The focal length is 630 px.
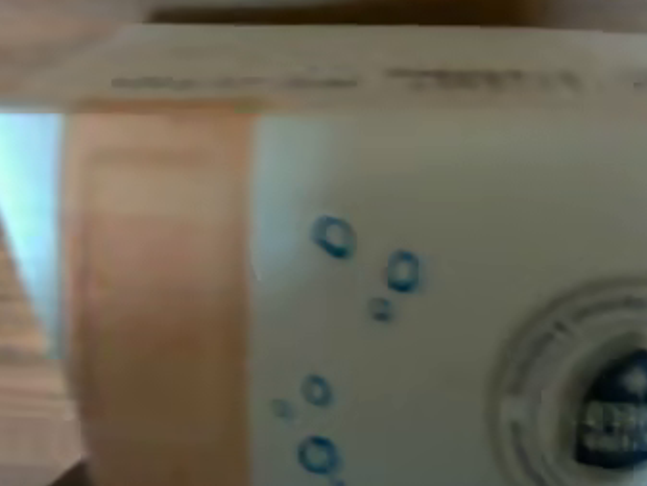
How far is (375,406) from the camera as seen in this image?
0.057 meters

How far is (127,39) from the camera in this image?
0.275ft

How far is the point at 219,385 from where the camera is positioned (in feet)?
0.190

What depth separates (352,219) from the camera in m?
0.051

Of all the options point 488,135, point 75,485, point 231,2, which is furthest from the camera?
point 231,2

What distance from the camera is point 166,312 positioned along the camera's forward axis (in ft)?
0.183

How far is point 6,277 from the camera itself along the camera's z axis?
0.396 feet

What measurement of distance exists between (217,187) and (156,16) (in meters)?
0.054

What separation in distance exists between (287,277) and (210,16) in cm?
5.5

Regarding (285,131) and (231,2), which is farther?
(231,2)

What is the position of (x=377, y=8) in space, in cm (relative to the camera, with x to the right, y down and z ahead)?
(0.8, -3.4, 8.8)

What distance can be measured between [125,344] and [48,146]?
0.019m

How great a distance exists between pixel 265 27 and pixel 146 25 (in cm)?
1.9

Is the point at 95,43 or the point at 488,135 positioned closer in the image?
the point at 488,135

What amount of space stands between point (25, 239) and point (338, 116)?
1.17 inches

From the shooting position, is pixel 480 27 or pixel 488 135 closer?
pixel 488 135

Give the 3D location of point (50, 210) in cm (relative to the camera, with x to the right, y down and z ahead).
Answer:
(-2.3, -0.3, 5.4)

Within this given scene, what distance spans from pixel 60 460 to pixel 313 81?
121mm

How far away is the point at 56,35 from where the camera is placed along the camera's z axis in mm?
96

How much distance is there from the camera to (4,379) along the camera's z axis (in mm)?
134

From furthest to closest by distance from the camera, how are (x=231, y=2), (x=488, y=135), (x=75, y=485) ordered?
(x=231, y=2)
(x=75, y=485)
(x=488, y=135)

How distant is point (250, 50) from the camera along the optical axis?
7.2 cm

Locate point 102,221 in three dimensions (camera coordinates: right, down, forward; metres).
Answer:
(-0.019, -0.002, 0.054)
